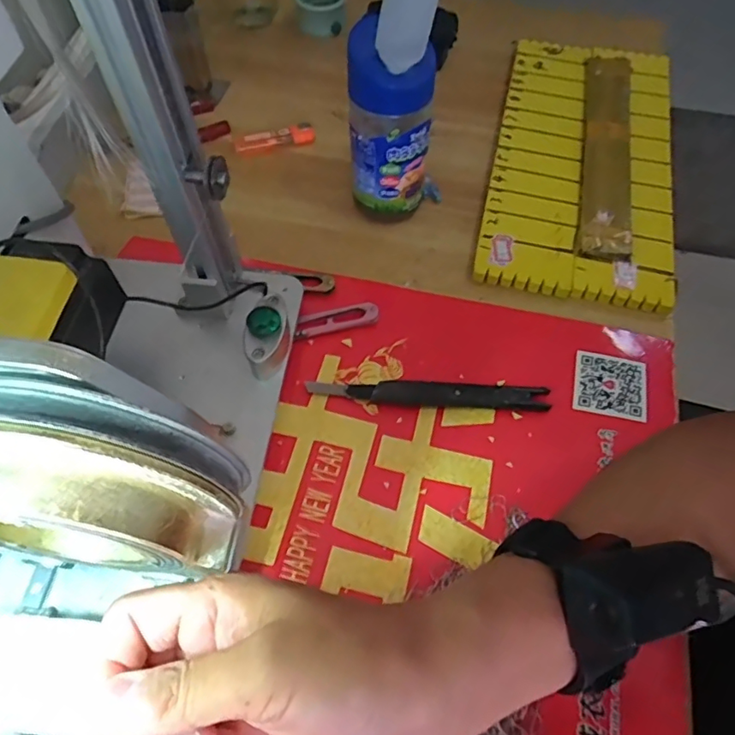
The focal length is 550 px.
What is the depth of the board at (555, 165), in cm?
52.7
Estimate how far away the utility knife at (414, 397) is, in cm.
40.0
